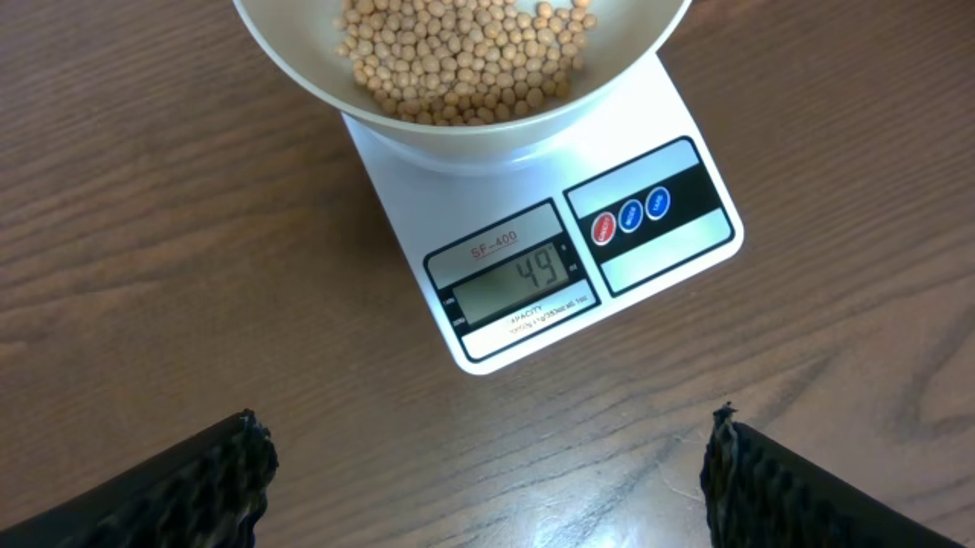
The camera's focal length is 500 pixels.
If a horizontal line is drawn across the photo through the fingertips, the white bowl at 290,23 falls above it.
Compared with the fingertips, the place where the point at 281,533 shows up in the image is lower.
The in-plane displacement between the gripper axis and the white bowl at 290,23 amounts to 8 cm to the left and 8 cm up.
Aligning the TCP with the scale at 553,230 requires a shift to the right.
